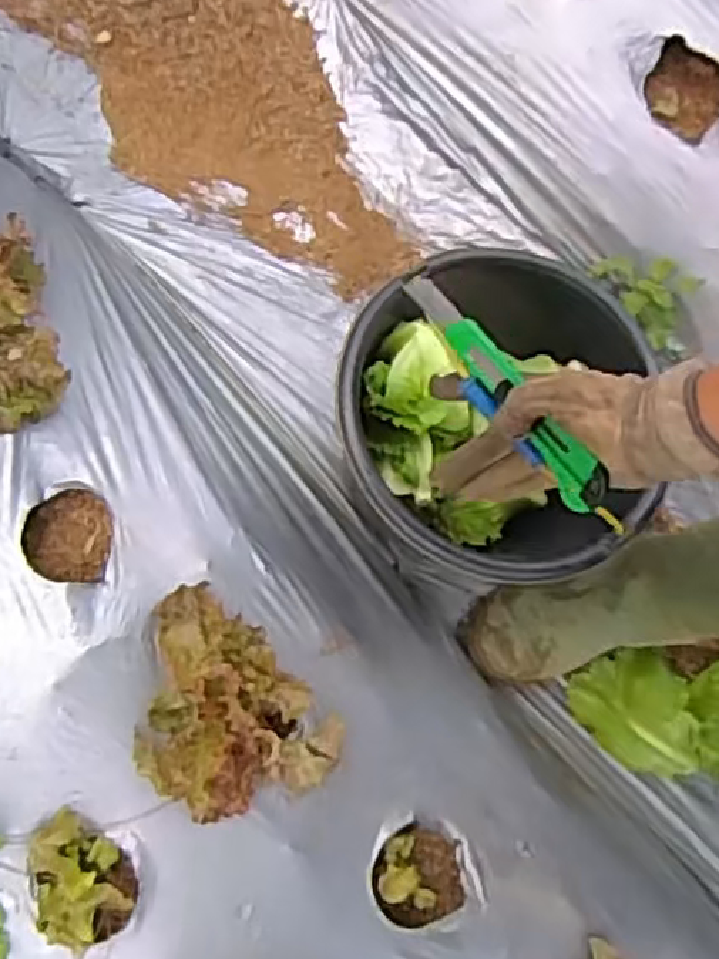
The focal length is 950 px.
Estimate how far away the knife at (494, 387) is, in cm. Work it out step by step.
Edge pixels: (403, 283), (601, 499)
Real size across the line of sight ≈ 18.5 cm
Size in the image = √((601 − 403)² + (499 − 283)²) = 293 px
Distance from the camera = focal length × real size ÷ size in the image = 950 × 18.5 ÷ 293 = 60.0 cm
